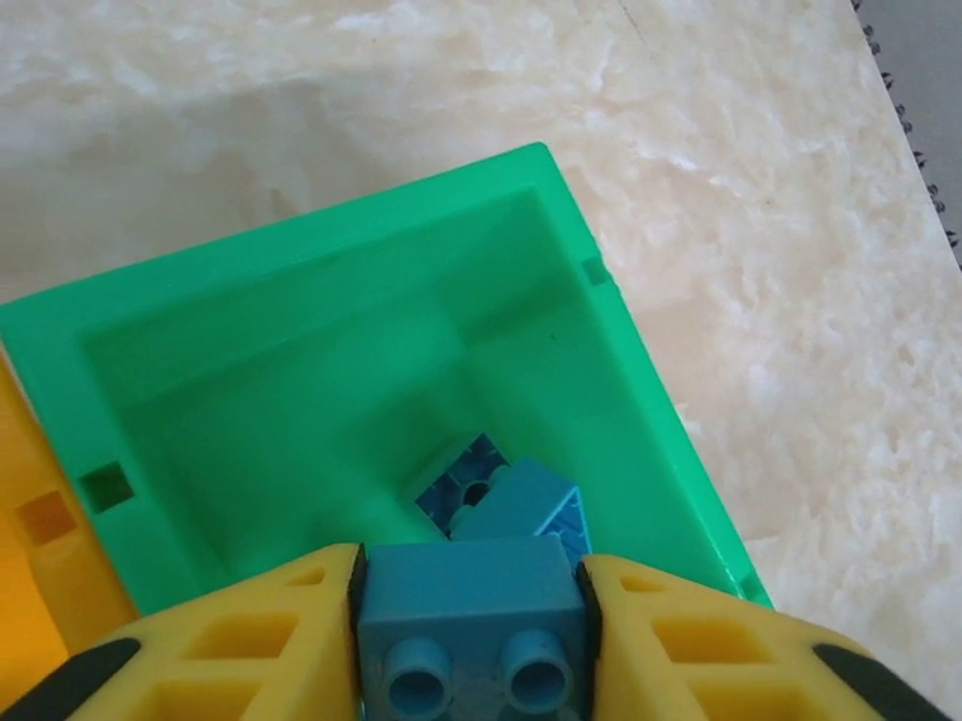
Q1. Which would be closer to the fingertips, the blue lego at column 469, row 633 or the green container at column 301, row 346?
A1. the blue lego

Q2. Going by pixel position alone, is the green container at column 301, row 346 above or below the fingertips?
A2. above

